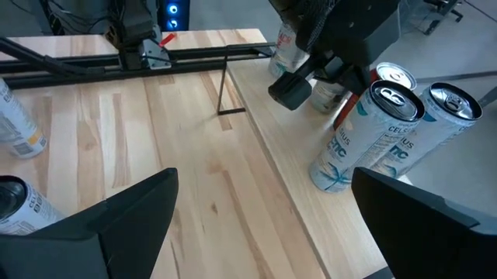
1. Before grasping, the arm should get the pale can at <28, 213> into the image centre. Should the camera yaw left or right?
Left.
2. If you swept your gaze across the photo from one side edge to the other, which edge, right or left, should you start from to reach the pale can at <28, 213> as late as possible?
Right.
3. If this image is rotated 90 degrees counterclockwise, would the red can at <387, 72> end up above or below the gripper?
Above.
